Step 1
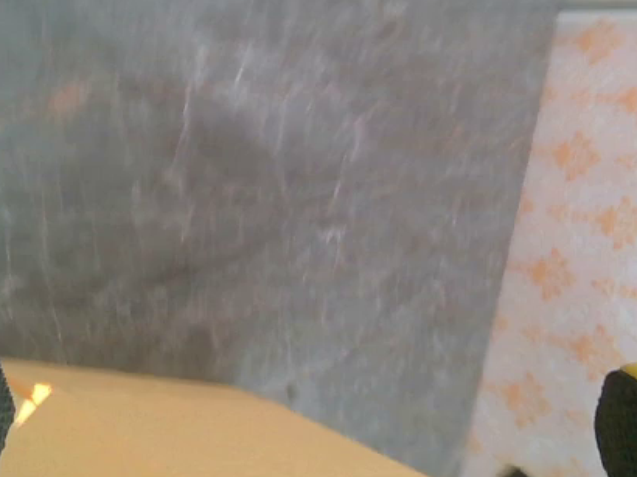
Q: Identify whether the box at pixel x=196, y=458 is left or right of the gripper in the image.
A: left
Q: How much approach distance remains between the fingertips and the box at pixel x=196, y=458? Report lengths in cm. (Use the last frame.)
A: around 5.8 cm
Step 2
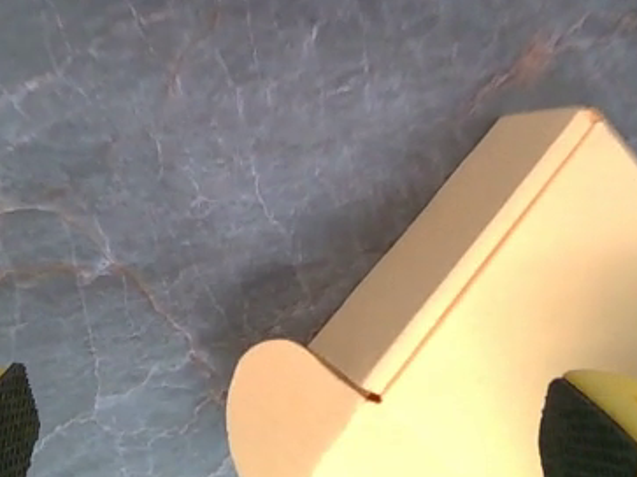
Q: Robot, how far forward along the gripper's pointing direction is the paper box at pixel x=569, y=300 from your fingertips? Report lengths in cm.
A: around 7.9 cm
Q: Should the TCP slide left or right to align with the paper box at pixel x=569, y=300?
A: right
